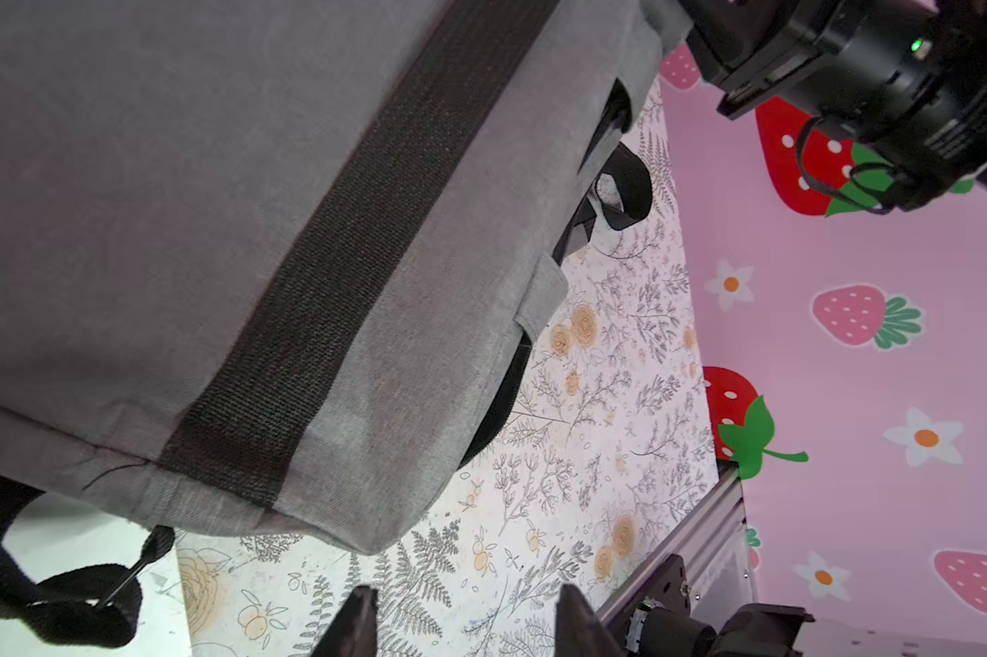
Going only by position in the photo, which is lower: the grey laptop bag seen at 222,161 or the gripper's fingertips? The gripper's fingertips
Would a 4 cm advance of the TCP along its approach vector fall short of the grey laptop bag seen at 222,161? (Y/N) Y
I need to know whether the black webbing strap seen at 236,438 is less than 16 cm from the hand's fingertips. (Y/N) Y
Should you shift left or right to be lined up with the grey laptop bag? Left
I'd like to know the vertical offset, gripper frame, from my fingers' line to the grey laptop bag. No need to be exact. Up 7 cm
